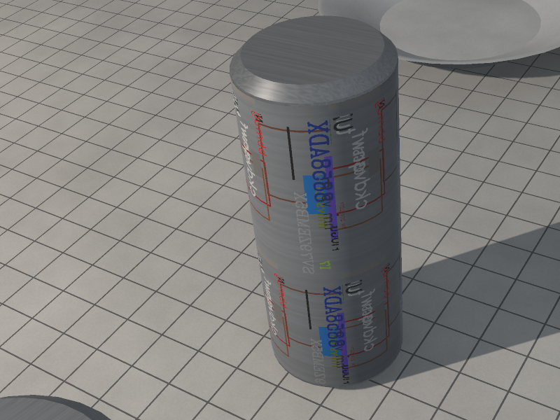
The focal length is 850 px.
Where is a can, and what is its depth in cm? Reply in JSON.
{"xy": [325, 192], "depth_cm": 26.8}
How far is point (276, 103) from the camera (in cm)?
25.1
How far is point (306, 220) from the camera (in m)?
0.28
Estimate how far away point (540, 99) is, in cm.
47.7
